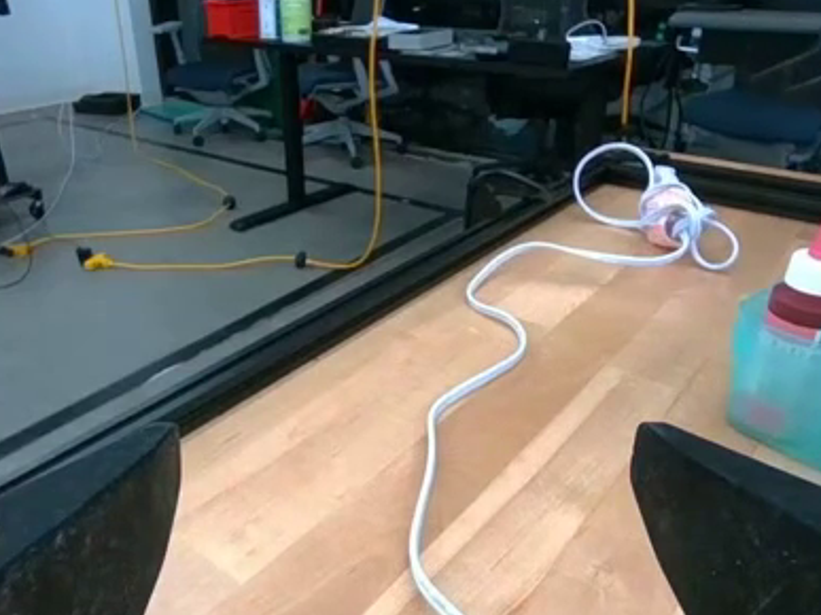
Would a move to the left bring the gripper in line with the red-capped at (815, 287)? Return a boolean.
false

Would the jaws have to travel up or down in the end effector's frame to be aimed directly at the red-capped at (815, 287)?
down

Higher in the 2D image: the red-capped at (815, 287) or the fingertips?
the red-capped at (815, 287)

